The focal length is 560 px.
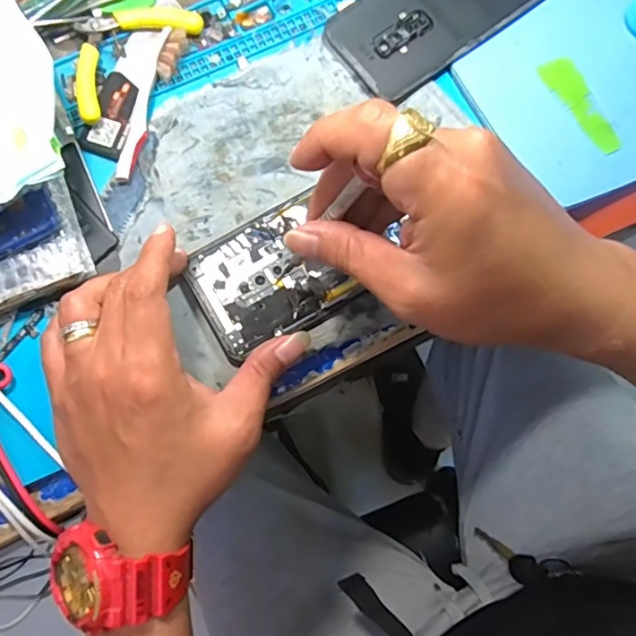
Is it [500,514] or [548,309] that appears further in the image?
[500,514]

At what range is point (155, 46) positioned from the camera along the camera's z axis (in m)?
0.355

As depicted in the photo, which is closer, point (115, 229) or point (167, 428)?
point (167, 428)

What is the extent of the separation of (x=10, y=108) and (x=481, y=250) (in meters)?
0.255

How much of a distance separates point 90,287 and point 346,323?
146 millimetres

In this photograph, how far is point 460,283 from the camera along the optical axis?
0.732 ft

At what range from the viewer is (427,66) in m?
0.364

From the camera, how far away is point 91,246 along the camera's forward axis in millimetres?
326

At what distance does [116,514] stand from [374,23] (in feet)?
1.094

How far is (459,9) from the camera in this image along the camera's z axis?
0.375 meters

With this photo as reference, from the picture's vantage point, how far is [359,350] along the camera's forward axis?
0.346 metres

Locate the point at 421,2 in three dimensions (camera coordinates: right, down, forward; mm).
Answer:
(68, -212, 373)

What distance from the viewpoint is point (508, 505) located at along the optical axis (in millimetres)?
553

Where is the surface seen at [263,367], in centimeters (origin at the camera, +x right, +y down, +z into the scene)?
(-3.1, 2.7, 30.8)

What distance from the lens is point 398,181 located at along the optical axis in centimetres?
20.7

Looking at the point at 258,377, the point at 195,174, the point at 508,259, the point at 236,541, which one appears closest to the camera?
the point at 508,259

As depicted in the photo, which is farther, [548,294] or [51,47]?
[51,47]

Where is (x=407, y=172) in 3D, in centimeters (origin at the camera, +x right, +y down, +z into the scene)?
(3.1, -5.3, 20.4)

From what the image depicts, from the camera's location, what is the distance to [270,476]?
56.1 centimetres

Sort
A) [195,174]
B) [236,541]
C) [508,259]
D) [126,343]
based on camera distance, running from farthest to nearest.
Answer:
1. [236,541]
2. [195,174]
3. [126,343]
4. [508,259]

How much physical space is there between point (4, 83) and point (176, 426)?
0.211m

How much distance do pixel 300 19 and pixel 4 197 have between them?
0.225m

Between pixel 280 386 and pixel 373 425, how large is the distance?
0.836 m
